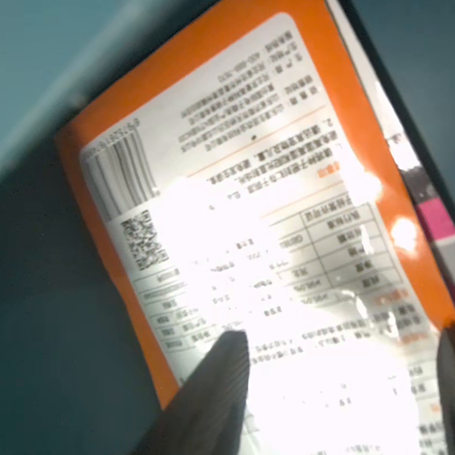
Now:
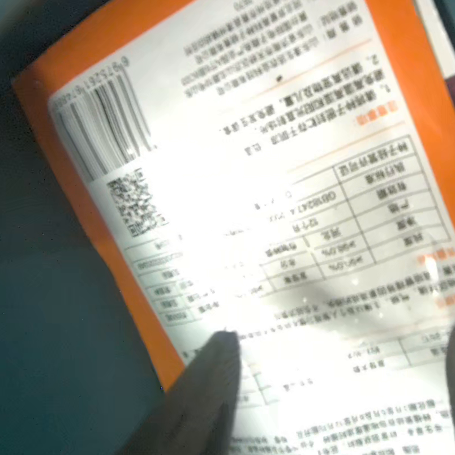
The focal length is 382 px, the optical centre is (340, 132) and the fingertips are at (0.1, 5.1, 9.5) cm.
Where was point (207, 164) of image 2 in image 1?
[199, 208]
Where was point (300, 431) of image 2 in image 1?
out of view
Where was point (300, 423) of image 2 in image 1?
[278, 453]
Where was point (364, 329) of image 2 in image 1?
[333, 363]
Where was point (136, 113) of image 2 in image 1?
[144, 164]
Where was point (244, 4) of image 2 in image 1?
[225, 77]
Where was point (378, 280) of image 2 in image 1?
[343, 317]
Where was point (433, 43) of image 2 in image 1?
[375, 109]
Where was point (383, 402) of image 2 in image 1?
[351, 439]
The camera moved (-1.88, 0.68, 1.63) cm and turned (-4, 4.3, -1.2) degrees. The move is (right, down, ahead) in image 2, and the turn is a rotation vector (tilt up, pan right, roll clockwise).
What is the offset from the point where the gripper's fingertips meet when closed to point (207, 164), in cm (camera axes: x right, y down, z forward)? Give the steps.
In image 1: (199, 208)
Lens distortion: small
Without the rotation = (199, 208) rotated by (4, -4.3, 1.2) degrees = (166, 179)
Disparity in x = 166 - 207 = -41 px
Pixels from centre = 166 - 340 = -174 px
Depth = (focal length * move right - pixels from centre * move ahead) / disparity = (382 * (-1.88) - (-174) * 1.63) / (-41) = (-718.16 - (-283.62)) / (-41) = -434.54 / (-41) = 10.6 cm
Right of the camera = (x - centre x) * depth / focal length = (207 - 340) * 10.6 / 382 = -3.7 cm
Down from the camera = (y - centre y) * depth / focal length = (164 - 132) * 10.6 / 382 = 0.9 cm
From the fingertips = (right, down, depth) - fingertips = (-3.7, 0.9, 10.6) - (0.1, 5.1, 9.5) = (-3.8, -4.2, 1.1) cm
Would closing now pinch that exact spot? no
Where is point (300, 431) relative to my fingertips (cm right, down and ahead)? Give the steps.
In image 1: out of view, so can't triangulate
Estimated depth ≈ 10.6 cm
Right of the camera ≈ -1.1 cm
Down from the camera ≈ 7.8 cm
From the fingertips = (right, down, depth) - fingertips = (-1.1, 7.8, 10.6) - (0.1, 5.1, 9.5) = (-1.2, 2.7, 1.1) cm
Would closing now pinch that exact spot? no
